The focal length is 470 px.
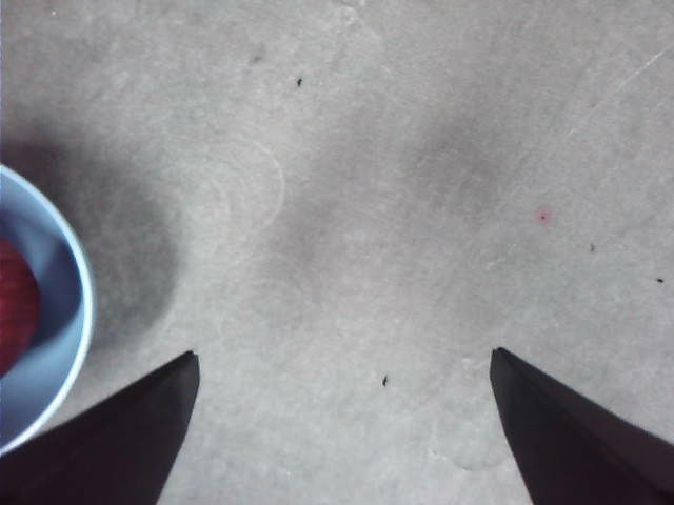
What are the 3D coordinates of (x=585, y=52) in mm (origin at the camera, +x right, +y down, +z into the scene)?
(145, -121, 289)

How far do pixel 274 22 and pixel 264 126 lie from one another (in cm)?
5.5

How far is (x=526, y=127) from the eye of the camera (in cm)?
27.9

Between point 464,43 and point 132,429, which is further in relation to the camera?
point 464,43

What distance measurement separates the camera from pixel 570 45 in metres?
0.287

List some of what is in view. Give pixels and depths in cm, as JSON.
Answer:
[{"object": "bowl", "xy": [63, 317], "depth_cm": 21.6}]

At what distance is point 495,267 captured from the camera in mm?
274

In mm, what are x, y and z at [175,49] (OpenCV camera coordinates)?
(-84, -100, 237)

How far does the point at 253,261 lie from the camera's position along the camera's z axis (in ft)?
0.800

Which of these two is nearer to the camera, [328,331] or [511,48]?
[328,331]

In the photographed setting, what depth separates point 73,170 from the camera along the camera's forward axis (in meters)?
0.226

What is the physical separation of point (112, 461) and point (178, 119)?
0.616ft

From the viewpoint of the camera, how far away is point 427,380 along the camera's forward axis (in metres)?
0.264

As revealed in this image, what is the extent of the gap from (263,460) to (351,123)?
0.598 feet

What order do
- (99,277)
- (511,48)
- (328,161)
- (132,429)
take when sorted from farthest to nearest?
(511,48) > (328,161) > (99,277) > (132,429)

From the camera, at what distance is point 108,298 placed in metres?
0.229

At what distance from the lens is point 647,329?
0.296m

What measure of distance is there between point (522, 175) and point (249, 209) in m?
0.159
